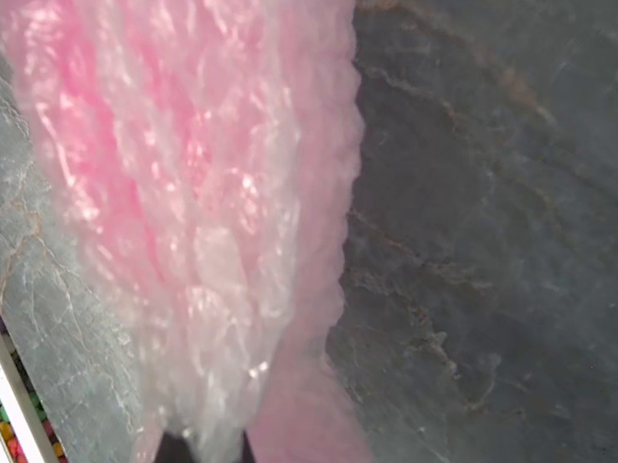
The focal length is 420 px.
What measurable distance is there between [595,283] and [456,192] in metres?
0.071

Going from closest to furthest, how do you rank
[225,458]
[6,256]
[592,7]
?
[225,458]
[6,256]
[592,7]

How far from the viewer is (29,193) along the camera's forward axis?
8.42 inches

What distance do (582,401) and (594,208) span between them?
0.277ft

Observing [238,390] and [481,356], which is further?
[481,356]

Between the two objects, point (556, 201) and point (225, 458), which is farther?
point (556, 201)

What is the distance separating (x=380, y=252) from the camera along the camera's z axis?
23.5 centimetres

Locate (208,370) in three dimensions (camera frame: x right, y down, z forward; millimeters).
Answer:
(-19, 24, 80)

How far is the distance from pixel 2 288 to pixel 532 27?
1.035ft

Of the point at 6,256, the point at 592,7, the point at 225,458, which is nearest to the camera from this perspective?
the point at 225,458

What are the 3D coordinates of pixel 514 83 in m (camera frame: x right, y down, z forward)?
(0.100, -0.072, 0.241)

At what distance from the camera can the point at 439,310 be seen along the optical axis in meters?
0.238

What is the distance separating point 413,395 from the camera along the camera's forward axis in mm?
237

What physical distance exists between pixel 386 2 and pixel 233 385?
217mm

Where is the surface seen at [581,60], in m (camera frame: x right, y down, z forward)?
(0.131, -0.082, 0.245)

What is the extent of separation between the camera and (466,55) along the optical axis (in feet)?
0.783

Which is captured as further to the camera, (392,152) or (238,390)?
(392,152)

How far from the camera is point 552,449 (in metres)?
0.244

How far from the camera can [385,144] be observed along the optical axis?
0.770 ft

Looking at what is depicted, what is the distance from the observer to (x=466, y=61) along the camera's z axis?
23.9 centimetres

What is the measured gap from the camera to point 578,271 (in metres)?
0.245

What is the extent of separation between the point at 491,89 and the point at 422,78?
33 mm

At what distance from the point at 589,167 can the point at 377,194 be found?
3.91 inches
